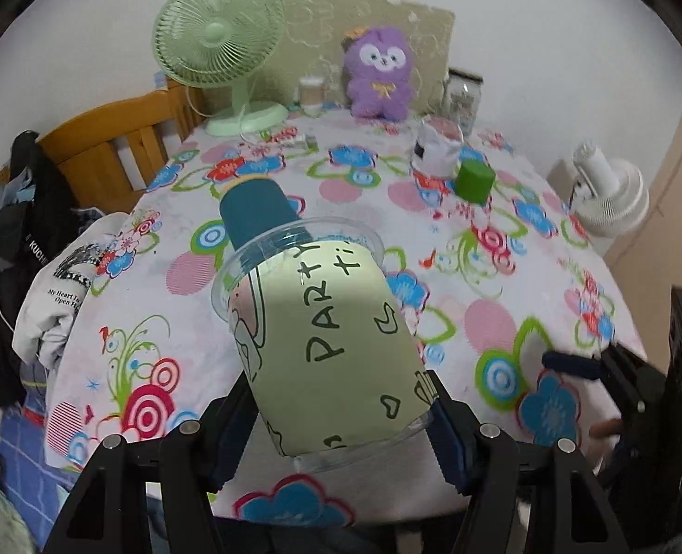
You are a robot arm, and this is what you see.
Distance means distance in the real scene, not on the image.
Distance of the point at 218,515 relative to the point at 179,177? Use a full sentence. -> The segment joining the point at 179,177 and the point at 218,515 has a length of 433 mm.
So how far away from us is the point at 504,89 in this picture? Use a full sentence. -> From where the picture was taken, the point at 504,89 is about 521 mm away.
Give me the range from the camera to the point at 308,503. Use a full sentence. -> From the lens, the point at 308,503 is about 140 mm away.
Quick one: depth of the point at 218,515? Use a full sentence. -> From the viewpoint of this photo, the point at 218,515 is 127 mm away.
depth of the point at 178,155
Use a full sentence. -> The camera is separated from the point at 178,155 by 422 mm.
